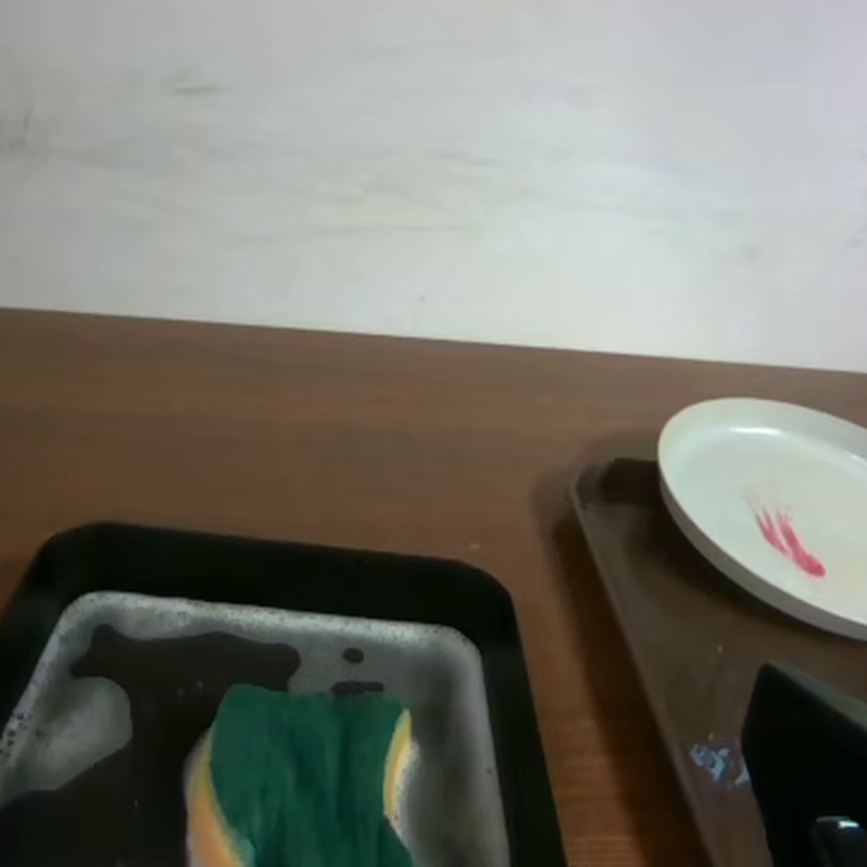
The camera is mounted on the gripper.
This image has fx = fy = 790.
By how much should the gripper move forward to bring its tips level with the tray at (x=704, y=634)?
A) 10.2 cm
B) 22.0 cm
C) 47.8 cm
B
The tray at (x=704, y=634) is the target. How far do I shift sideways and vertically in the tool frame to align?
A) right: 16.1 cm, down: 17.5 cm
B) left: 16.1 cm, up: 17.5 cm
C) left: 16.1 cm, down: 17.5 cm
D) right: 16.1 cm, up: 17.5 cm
A
